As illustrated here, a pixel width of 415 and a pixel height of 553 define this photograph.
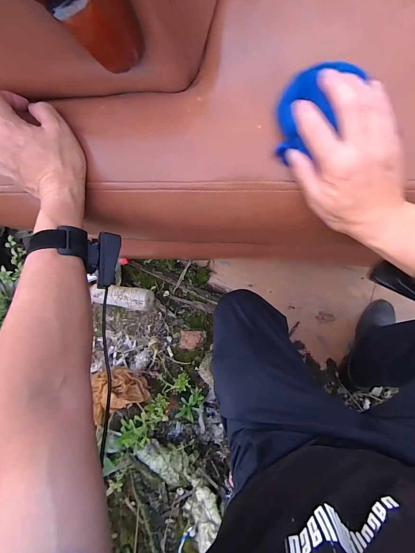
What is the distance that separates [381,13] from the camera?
30.1 cm

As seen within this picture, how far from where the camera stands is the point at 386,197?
267 millimetres

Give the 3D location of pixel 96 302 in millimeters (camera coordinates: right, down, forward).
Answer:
(-352, 85, 866)

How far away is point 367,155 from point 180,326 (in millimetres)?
696

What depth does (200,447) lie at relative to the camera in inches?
29.82

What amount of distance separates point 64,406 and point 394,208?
0.361m

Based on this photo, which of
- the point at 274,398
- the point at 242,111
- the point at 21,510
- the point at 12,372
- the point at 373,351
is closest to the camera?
the point at 21,510

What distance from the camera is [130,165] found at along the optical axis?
0.329 m

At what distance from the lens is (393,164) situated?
0.263m

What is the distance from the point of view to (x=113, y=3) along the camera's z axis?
22.6 cm

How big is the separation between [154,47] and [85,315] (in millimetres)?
279

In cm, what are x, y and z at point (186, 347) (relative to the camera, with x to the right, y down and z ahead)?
(-6.2, 20.8, 79.0)

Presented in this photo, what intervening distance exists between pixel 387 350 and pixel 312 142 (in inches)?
22.04

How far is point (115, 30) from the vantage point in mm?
241

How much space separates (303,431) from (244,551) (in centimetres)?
28.4

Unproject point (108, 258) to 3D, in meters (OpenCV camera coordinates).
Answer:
(-0.124, -0.022, 0.342)

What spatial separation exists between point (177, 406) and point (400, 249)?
70.2cm

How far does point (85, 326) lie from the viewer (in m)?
0.287

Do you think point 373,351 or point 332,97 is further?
point 373,351

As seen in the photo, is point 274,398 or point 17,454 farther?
point 274,398

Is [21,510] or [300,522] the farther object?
[300,522]

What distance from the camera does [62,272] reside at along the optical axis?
280 millimetres

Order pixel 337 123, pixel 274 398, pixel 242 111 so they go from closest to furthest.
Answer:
pixel 337 123
pixel 242 111
pixel 274 398
